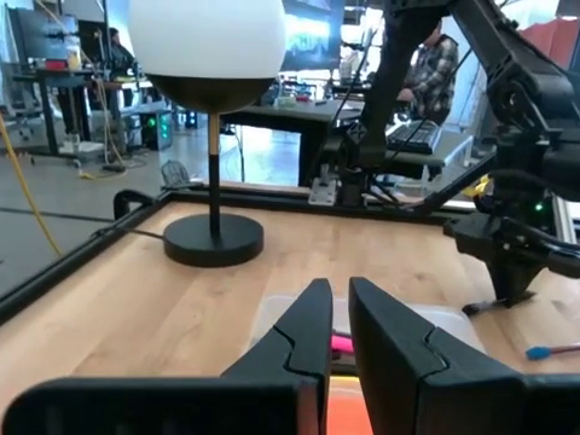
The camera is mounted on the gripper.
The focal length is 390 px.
Of the two, the surface at x=436, y=206 and the surface at x=388, y=25, the farther is the surface at x=436, y=206.
The camera sees the surface at x=80, y=218 at a depth of 2843 millimeters.
The distance between the lens and the surface at x=516, y=216 is 433 millimeters.
The straight-line distance between the surface at x=388, y=25 and the surface at x=80, y=218 is 2821 millimeters.
